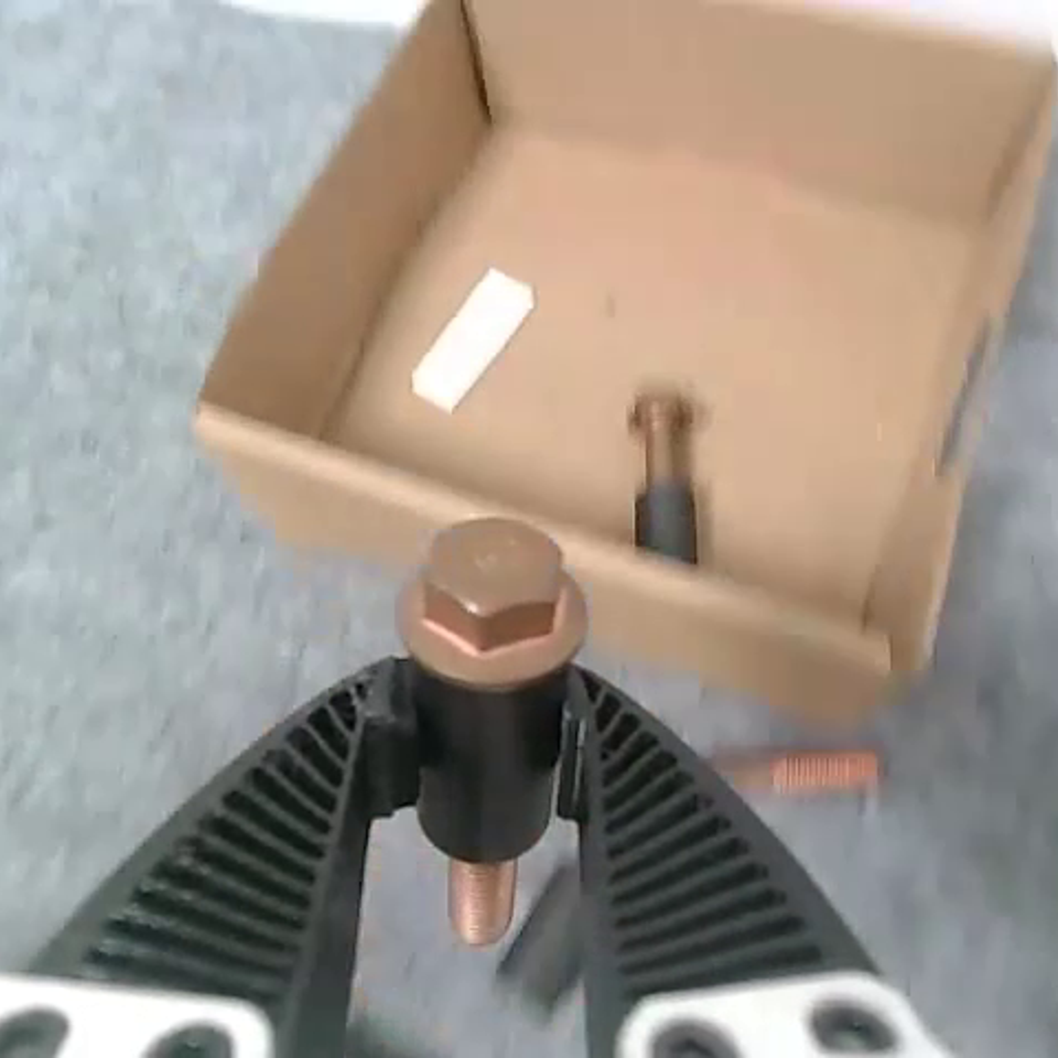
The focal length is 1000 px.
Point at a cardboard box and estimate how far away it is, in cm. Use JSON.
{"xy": [787, 624], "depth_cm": 21.8}
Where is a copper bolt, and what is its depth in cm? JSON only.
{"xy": [490, 607], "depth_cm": 10.1}
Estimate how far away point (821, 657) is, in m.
0.221
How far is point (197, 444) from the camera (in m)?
0.335
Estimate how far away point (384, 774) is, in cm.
11.4
